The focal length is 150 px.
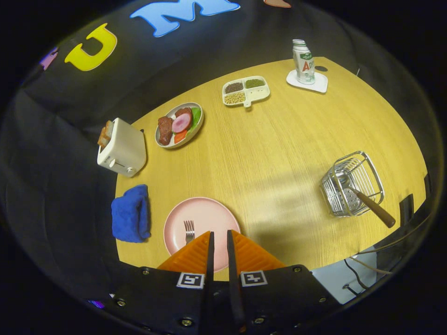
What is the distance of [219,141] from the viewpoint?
415mm

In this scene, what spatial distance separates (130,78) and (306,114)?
0.693 m

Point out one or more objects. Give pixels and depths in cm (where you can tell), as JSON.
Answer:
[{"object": "drink carton", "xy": [303, 61]}, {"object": "blue cloth", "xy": [131, 213], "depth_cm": 34.7}, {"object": "divided snack tray", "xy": [246, 90], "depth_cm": 43.8}, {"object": "white toaster", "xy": [122, 147], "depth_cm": 38.2}, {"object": "spoon", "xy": [367, 203]}, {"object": "wire cutlery holder", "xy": [352, 183]}]

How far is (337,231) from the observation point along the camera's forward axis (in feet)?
0.691

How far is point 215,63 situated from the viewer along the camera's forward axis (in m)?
0.479

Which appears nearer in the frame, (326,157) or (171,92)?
(326,157)

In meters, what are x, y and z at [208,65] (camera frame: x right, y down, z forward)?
(-0.057, -0.494, 0.491)

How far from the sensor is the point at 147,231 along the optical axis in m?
0.362

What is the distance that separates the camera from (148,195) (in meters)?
0.433

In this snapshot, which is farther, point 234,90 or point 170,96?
point 170,96

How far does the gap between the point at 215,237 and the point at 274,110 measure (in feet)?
1.362

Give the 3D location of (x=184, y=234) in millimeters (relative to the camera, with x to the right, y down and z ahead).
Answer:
(-98, 191, 330)

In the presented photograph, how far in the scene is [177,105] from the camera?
0.578m

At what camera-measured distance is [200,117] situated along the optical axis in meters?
0.454

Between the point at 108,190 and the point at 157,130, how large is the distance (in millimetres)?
446

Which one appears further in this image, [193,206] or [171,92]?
[171,92]

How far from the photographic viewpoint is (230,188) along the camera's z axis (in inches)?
13.69

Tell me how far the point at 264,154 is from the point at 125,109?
710mm
